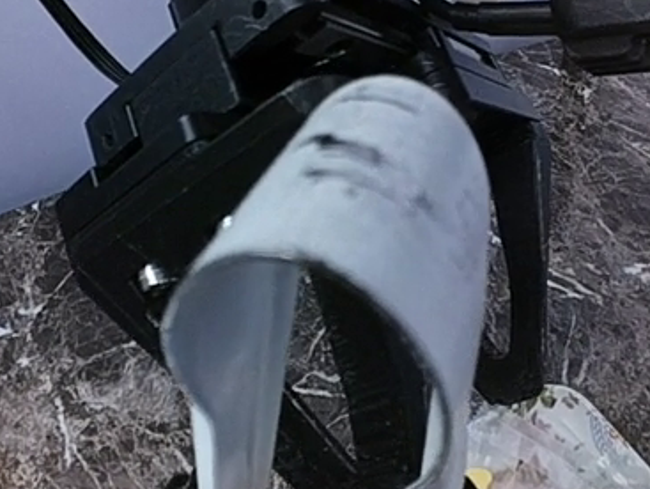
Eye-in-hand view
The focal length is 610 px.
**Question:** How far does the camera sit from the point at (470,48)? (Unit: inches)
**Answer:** 5.8 in

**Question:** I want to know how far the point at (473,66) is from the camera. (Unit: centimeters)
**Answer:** 13.4 cm

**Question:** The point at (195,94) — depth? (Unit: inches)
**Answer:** 3.9 in

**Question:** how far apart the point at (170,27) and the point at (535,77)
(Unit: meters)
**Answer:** 0.334 m

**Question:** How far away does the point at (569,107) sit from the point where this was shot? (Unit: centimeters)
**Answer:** 49.3 cm

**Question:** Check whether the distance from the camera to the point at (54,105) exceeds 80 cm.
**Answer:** No

